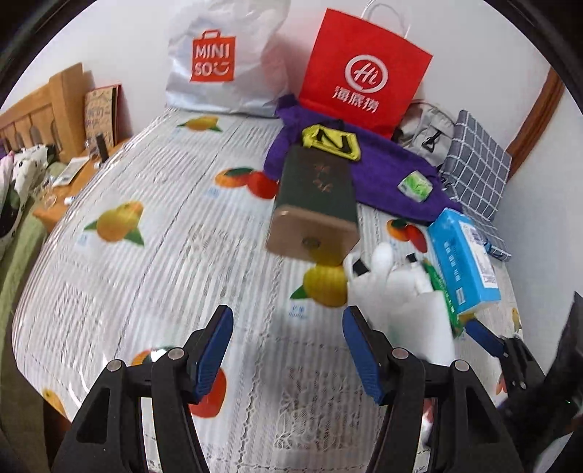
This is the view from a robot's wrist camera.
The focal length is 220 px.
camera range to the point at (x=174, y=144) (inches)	11
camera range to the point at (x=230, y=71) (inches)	11
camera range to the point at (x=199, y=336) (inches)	3
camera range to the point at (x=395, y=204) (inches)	12
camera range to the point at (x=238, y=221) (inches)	9
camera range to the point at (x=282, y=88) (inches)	14
